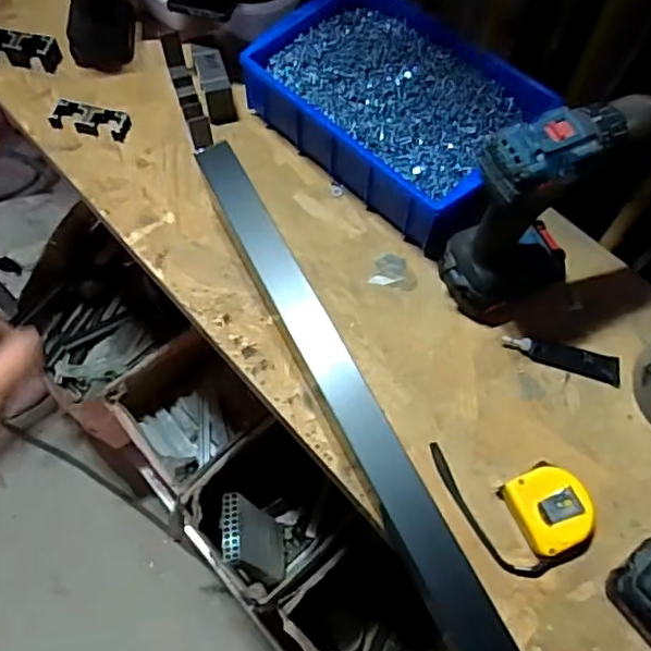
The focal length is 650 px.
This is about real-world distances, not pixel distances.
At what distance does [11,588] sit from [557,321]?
1311 mm

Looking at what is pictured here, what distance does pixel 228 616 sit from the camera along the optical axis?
1354 millimetres

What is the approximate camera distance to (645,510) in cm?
58.5

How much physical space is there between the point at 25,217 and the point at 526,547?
1.376 m

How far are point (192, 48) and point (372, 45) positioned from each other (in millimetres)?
217

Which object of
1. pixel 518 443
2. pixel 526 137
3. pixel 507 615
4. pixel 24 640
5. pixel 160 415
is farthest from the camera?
pixel 24 640

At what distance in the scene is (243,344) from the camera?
644 mm

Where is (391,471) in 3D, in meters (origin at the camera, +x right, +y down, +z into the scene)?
(0.050, 0.112, 0.507)

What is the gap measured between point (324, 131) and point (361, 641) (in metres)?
0.945

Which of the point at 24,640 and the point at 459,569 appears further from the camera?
the point at 24,640

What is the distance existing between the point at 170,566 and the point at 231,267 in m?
0.976

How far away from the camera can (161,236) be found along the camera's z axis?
27.33 inches

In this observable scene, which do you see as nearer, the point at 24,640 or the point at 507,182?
the point at 507,182

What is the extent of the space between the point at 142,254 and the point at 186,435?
562 millimetres

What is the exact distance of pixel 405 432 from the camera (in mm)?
614

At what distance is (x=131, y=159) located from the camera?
2.420 ft

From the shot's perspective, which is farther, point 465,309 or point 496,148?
point 465,309

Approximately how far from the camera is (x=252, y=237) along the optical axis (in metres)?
0.580

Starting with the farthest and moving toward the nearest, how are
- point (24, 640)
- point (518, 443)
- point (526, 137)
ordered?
point (24, 640) > point (518, 443) > point (526, 137)

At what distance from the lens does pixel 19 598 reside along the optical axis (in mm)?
1406

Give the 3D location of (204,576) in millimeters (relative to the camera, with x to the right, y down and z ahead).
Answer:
(-256, 525, 1382)

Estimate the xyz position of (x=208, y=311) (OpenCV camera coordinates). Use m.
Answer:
(-0.120, -0.014, 0.659)

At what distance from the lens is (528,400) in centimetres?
62.9
